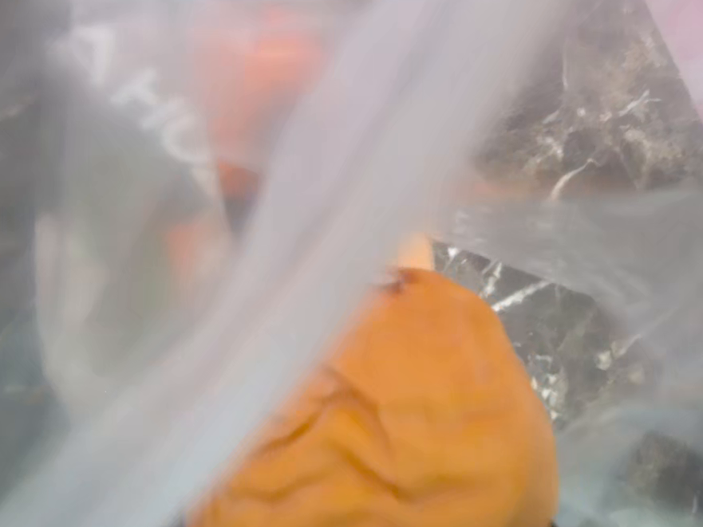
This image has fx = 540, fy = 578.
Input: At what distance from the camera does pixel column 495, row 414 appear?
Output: approx. 77 millimetres
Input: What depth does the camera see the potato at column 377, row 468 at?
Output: approx. 72 millimetres
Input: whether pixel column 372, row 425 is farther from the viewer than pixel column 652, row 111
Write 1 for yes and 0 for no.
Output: 0
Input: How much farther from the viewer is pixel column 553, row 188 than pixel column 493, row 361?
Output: approx. 286 millimetres
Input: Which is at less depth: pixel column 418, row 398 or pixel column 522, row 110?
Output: pixel column 418, row 398
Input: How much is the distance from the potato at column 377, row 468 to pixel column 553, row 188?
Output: approx. 333 millimetres
